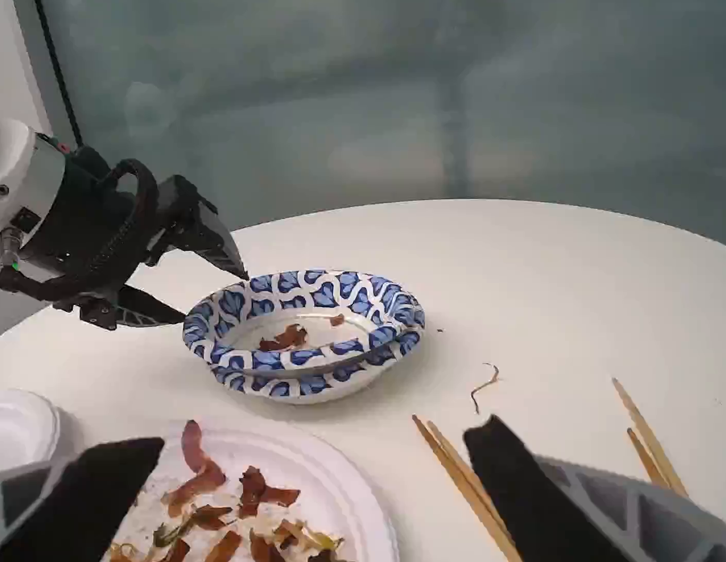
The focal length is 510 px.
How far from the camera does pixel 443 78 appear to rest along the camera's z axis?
0.825m

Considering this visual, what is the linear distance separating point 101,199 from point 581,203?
73.4cm

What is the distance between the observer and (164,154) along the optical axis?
110.7cm

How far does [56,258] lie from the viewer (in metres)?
0.292

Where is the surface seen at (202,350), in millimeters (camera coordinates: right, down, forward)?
(-119, 51, 365)

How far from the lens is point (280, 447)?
30.6 centimetres

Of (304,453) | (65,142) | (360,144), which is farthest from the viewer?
(65,142)

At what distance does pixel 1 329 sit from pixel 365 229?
0.848 metres

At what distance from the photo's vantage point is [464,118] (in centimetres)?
84.0

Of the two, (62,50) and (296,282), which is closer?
(296,282)

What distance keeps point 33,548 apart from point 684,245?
63.9 cm

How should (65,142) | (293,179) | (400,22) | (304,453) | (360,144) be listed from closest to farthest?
(304,453) < (400,22) < (360,144) < (293,179) < (65,142)

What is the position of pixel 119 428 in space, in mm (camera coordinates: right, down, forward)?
(-196, 119, 377)

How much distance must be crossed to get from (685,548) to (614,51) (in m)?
0.800

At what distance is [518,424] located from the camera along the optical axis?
1.093 feet

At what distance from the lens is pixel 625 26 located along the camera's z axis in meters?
0.685

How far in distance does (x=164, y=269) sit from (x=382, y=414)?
479 millimetres

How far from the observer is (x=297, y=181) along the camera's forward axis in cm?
101.2

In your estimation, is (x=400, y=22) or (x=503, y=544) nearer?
(x=503, y=544)

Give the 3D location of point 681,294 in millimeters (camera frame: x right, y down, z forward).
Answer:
(294, 10, 458)

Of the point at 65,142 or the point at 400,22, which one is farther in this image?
the point at 65,142

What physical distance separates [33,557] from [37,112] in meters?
1.336

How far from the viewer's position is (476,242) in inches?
25.03
